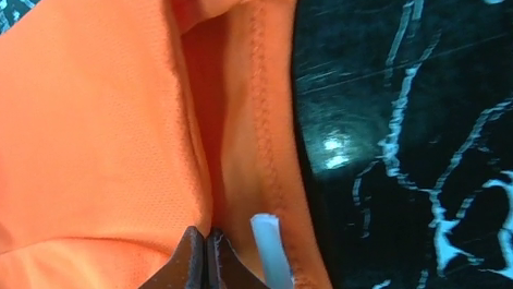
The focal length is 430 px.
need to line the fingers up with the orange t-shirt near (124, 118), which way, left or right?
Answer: Left, I think.
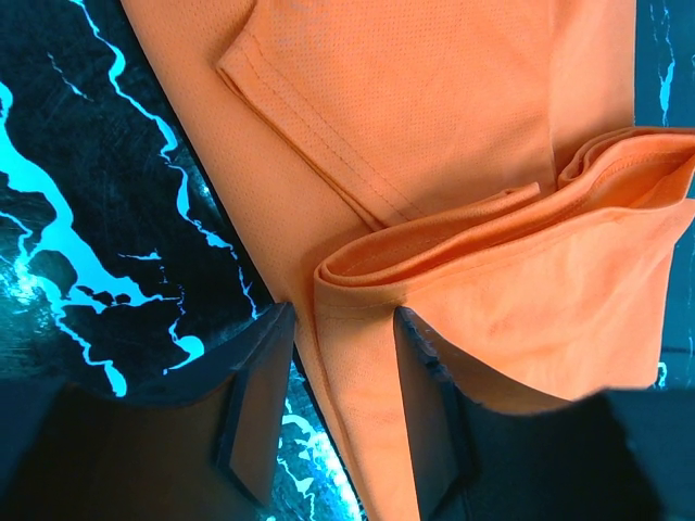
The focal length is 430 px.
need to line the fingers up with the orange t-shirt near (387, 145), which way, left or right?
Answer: Right, I think.
